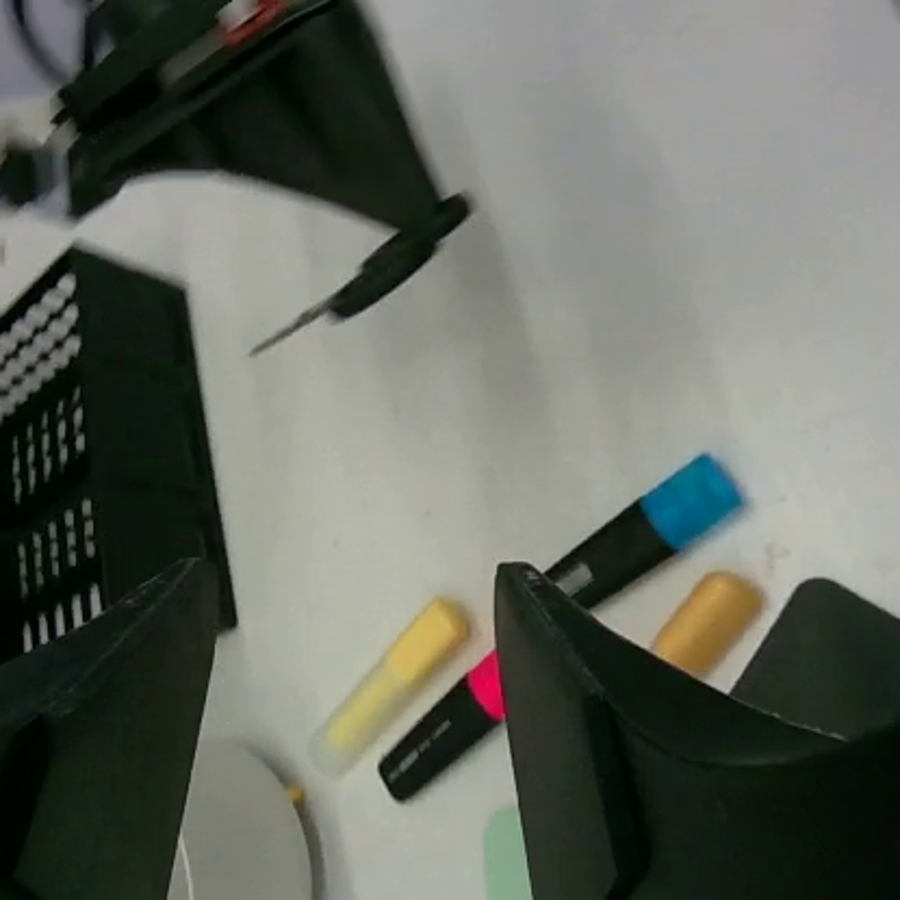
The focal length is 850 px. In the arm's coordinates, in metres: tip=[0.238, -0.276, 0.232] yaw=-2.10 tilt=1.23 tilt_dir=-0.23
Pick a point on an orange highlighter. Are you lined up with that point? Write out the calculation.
Orange highlighter: pixel (705, 616)
Spot straight below the gripper: (763, 640)
Offset right in the picture ~ -0.014 m
Offset up in the picture ~ 0.009 m
Picture right, in the arm's axes = (cos(yaw), sin(yaw)) = (cos(-2.10), sin(-2.10)) = (-0.505, -0.863)
Picture up, in the arm's axes = (-sin(yaw), cos(yaw)) = (0.863, -0.505)
Move = offset right * picture right + offset up * picture up = -0.014 * (-0.505, -0.863) + 0.009 * (0.863, -0.505) = (0.015, 0.008) m
New position = tip + move = (0.238, -0.276) + (0.015, 0.008) = (0.253, -0.268) m
Distance to move = sqrt(0.015**2 + 0.008**2) = 0.017 m
Lined up (within 0.02 m)? 0.017 < 0.02, so yes
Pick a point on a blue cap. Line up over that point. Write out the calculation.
Blue cap: pixel (692, 502)
Spot straight below the gripper: (763, 640)
Offset right in the picture ~ -0.017 m
Offset up in the picture ~ 0.055 m
Picture right, in the arm's axes = (cos(yaw), sin(yaw)) = (cos(-2.10), sin(-2.10)) = (-0.505, -0.863)
Picture up, in the arm's axes = (-sin(yaw), cos(yaw)) = (0.863, -0.505)
Move = offset right * picture right + offset up * picture up = -0.017 * (-0.505, -0.863) + 0.055 * (0.863, -0.505) = (0.056, -0.013) m
New position = tip + move = (0.238, -0.276) + (0.056, -0.013) = (0.294, -0.289) m
Distance to move = sqrt(0.056**2 + (-0.013)**2) = 0.057 m
Lined up before moving (within 0.02 m)? 0.057 >= 0.02, so no
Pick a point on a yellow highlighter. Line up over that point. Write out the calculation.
Yellow highlighter: pixel (389, 682)
Spot straight below the gripper: (763, 640)
Offset right in the picture ~ -0.171 m
Offset up in the picture ~ -0.013 m
Picture right, in the arm's axes = (cos(yaw), sin(yaw)) = (cos(-2.10), sin(-2.10)) = (-0.505, -0.863)
Picture up, in the arm's axes = (-sin(yaw), cos(yaw)) = (0.863, -0.505)
Move = offset right * picture right + offset up * picture up = -0.171 * (-0.505, -0.863) + (-0.013) * (0.863, -0.505) = (0.075, 0.154) m
New position = tip + move = (0.238, -0.276) + (0.075, 0.154) = (0.313, -0.122) m
Distance to move = sqrt(0.075**2 + 0.154**2) = 0.171 m
Lined up before moving (within 0.02 m)? 0.171 >= 0.02, so no
